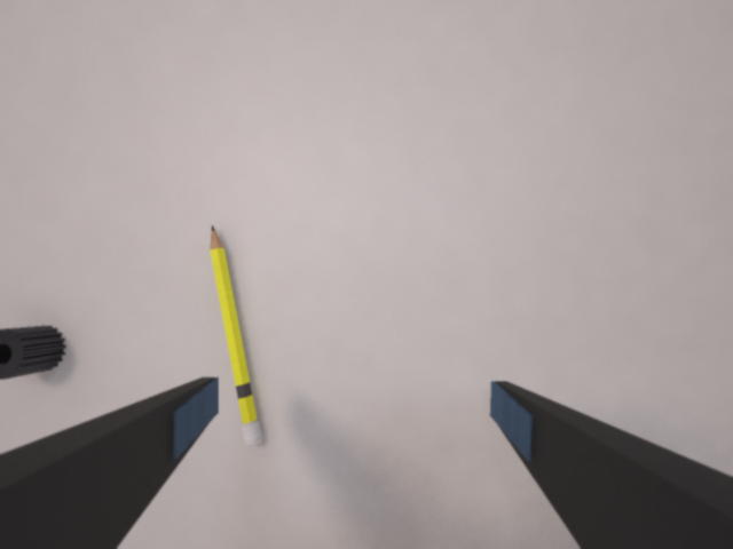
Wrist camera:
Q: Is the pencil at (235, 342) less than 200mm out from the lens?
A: Yes
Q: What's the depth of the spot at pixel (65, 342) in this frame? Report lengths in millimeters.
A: 175mm
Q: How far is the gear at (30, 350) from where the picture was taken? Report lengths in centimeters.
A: 15.8cm
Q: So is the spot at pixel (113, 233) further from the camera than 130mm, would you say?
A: Yes
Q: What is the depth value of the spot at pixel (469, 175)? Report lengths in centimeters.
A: 15.3cm
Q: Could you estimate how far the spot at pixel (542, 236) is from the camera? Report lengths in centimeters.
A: 14.7cm
